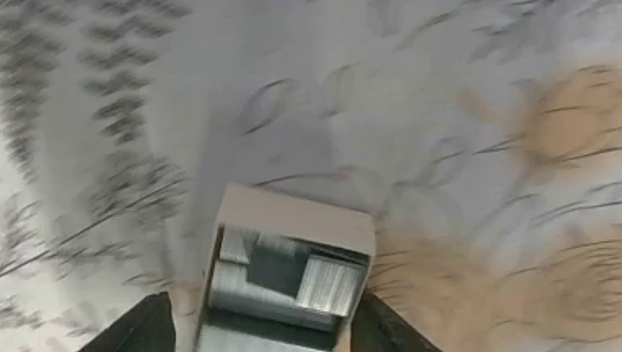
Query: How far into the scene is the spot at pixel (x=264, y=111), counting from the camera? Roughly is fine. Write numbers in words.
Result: One hundred thirty-one millimetres.
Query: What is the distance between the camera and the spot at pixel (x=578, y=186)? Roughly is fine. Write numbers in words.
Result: One hundred thirty-five millimetres.
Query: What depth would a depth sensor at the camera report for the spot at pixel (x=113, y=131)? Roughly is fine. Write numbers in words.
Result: One hundred thirty-four millimetres.
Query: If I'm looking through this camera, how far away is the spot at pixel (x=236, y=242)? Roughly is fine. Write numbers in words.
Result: One hundred thirty-seven millimetres.
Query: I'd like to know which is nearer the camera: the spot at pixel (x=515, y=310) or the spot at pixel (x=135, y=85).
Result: The spot at pixel (x=135, y=85).
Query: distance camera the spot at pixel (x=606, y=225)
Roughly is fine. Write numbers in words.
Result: One hundred thirty-nine millimetres.
